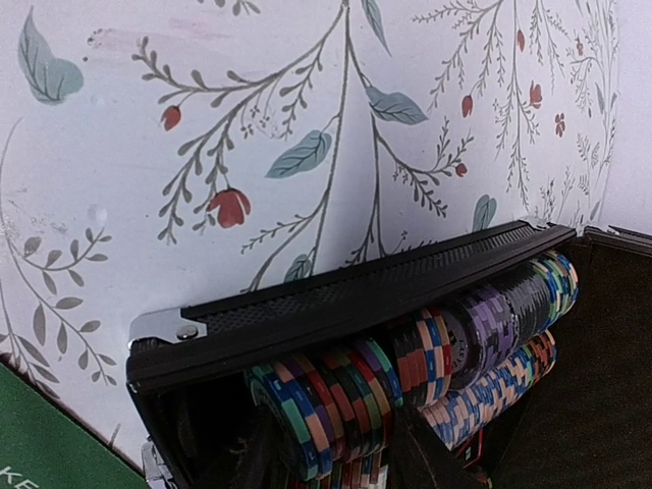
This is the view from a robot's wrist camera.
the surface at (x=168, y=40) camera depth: 73 millimeters
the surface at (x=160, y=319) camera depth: 89 millimeters
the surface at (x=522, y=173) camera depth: 166 millimeters
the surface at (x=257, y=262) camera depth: 105 millimeters
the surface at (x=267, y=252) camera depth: 106 millimeters
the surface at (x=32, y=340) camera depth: 74 millimeters
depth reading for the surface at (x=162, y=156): 82 millimeters
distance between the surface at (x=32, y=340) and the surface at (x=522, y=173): 224 millimeters
